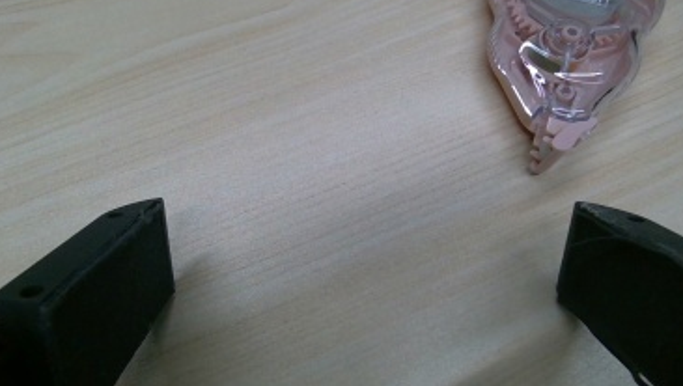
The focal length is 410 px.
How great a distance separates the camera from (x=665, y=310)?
0.065 meters

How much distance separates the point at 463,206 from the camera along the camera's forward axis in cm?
10.7

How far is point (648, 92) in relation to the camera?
125mm

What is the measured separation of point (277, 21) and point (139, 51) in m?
0.047

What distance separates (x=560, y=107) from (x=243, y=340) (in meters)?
0.103

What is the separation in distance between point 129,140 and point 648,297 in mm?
126

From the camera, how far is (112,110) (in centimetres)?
12.0

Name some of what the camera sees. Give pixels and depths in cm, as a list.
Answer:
- dispenser [570,51]: 12.0 cm

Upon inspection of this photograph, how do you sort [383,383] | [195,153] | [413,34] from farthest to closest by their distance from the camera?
1. [413,34]
2. [195,153]
3. [383,383]

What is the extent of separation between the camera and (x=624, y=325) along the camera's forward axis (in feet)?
0.238

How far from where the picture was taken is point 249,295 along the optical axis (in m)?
0.096

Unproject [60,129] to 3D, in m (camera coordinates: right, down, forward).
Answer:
(-0.083, -0.019, 0.116)

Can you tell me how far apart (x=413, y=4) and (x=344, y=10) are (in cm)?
2.4

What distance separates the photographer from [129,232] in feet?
0.230

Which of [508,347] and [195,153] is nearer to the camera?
[508,347]

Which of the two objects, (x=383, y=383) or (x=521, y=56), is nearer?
(x=383, y=383)

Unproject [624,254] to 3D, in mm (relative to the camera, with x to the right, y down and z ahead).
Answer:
(49, 11, 72)

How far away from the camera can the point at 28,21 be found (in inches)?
5.38
